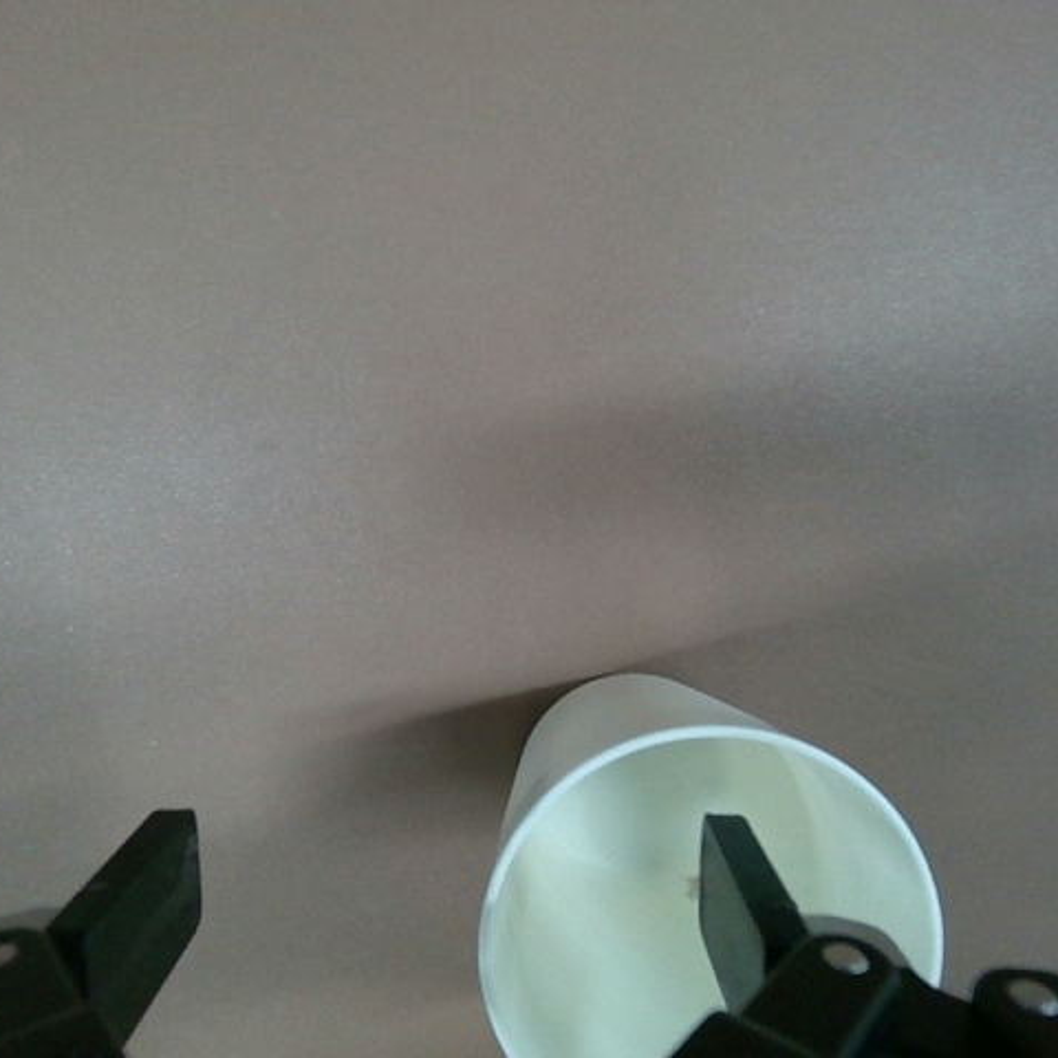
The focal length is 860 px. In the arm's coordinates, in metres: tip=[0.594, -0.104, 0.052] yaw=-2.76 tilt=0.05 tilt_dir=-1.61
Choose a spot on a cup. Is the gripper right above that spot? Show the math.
Cup: at (591, 953)
Where the gripper would land: (459, 770)
Offset right in the image: about 0.031 m
Offset up in the image: about -0.034 m
Image right, in the arm's axes = (cos(yaw), sin(yaw)) = (cos(-2.76), sin(-2.76)) = (-0.928, -0.372)
Image up, in the arm's axes = (-sin(yaw), cos(yaw)) = (0.372, -0.928)
Move = offset right * image right + offset up * image up = 0.031 * (-0.928, -0.372) + (-0.034) * (0.372, -0.928) = (-0.041, 0.020) m
Goal = tip + move = (0.594, -0.104) + (-0.041, 0.020) = (0.553, -0.084) m
Distance to move = sqrt((-0.041)^2 + 0.020^2) = 0.046 m
Lined up (within 0.02 m)? 0.046 >= 0.02, so no
